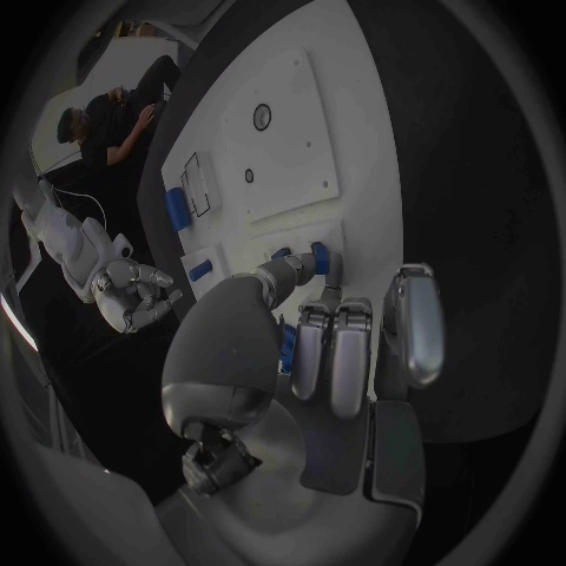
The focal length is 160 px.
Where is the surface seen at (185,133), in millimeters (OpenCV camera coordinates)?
(-161, -195, 186)

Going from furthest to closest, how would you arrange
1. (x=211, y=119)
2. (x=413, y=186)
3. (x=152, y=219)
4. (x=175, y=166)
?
1. (x=152, y=219)
2. (x=175, y=166)
3. (x=211, y=119)
4. (x=413, y=186)

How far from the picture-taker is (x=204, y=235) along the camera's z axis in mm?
245

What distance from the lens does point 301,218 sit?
0.152 metres

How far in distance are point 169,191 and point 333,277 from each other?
0.916 feet

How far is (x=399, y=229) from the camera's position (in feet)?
0.358

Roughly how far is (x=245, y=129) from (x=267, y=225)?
89mm

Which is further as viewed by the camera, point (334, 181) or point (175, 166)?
point (175, 166)

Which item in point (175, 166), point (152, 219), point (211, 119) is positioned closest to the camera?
point (211, 119)

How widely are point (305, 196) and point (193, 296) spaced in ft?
1.202

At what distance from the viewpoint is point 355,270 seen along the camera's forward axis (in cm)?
14.2

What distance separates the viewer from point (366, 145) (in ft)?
0.325

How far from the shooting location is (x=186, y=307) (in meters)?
0.443

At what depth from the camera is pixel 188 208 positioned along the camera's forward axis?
24.1cm

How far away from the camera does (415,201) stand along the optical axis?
0.318 feet

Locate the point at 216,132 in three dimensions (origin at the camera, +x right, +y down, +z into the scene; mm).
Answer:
(-89, -156, 161)

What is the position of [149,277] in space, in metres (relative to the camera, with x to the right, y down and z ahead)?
(-0.273, -0.011, 0.254)

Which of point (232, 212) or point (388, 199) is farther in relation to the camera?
point (232, 212)

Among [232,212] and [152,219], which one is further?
[152,219]

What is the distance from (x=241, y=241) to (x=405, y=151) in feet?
0.636

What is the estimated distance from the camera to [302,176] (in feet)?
0.418

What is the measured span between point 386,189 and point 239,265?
190 millimetres

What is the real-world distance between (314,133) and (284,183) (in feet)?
0.146
